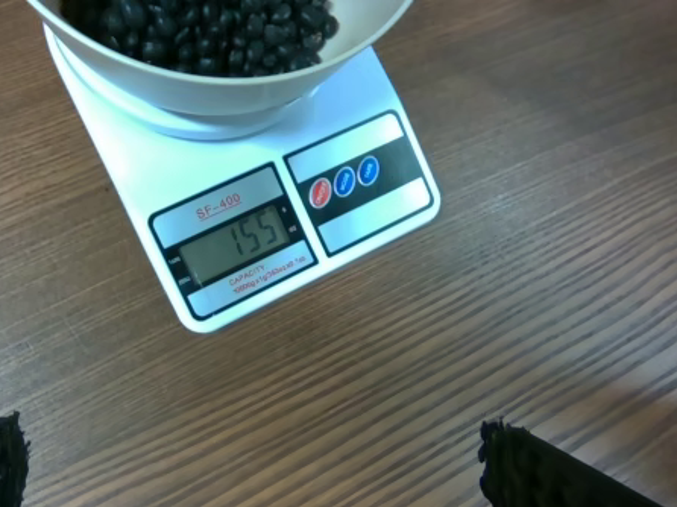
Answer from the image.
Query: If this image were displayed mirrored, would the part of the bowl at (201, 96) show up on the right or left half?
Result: right
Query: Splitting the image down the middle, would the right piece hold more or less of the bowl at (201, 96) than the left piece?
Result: less
